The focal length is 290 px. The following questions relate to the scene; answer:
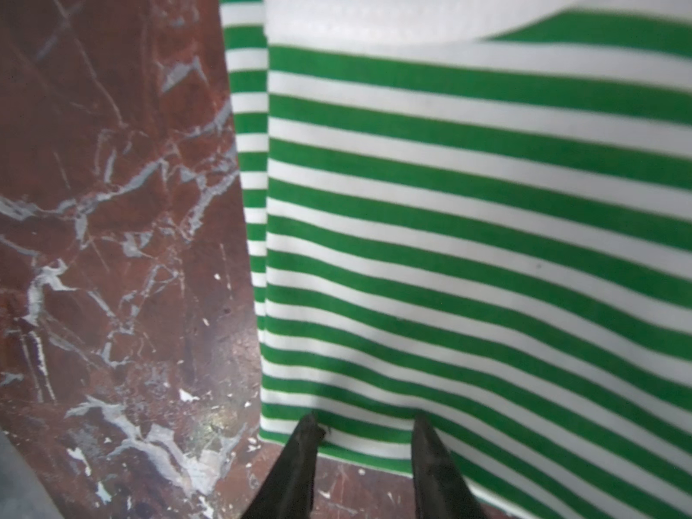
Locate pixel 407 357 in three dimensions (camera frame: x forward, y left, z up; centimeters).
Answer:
(8.6, -1.8, -2.7)

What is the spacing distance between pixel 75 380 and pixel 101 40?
0.442 ft

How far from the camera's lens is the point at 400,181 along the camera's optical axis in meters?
0.072

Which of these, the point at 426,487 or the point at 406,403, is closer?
the point at 426,487

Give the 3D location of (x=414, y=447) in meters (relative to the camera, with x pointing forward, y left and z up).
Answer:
(0.086, -0.020, -0.052)

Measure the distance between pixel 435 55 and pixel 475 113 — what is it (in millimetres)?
14

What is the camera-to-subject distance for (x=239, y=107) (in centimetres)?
8.4

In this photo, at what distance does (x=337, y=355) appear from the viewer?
0.303 feet

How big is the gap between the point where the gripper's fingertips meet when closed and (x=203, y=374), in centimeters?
6.6

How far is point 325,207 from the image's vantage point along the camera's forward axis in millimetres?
80

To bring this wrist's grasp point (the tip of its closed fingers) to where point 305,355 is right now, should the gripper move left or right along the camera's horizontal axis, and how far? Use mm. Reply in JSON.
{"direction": "left", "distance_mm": 19}

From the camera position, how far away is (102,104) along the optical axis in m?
0.100

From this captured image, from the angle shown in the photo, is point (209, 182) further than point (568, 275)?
Yes

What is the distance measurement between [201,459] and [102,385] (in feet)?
0.180

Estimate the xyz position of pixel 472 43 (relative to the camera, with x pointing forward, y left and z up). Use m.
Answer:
(0.059, -0.026, 0.042)

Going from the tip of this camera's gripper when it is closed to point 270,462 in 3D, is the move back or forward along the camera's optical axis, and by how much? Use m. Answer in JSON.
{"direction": "forward", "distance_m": 0.025}

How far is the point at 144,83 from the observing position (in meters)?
0.094

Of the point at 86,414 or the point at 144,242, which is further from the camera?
the point at 86,414

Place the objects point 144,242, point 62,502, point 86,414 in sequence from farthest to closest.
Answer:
point 62,502, point 86,414, point 144,242

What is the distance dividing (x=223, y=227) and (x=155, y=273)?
3.6 cm

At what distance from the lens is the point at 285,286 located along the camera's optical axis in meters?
0.091

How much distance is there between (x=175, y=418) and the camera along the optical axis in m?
0.129

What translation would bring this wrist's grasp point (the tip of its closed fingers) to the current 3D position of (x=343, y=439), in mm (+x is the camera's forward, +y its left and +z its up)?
(6, 6, -7)

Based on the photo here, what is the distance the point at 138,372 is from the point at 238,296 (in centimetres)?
6.5

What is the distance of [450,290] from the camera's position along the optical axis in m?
0.077

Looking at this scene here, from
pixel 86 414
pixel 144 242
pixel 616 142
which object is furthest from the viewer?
pixel 86 414

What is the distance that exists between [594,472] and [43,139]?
0.203 m
